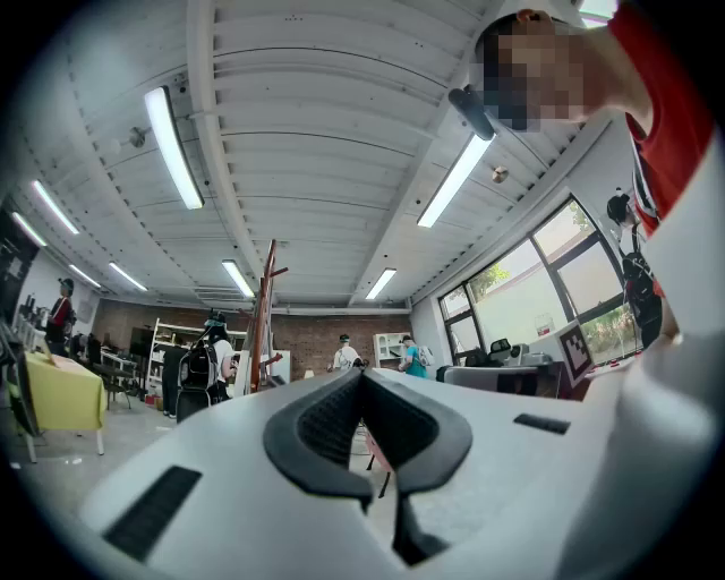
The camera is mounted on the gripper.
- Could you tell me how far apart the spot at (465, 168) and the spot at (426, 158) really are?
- around 1.2 feet
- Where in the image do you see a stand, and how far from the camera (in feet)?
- (262, 317), 2.1 feet
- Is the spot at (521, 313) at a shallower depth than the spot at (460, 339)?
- yep
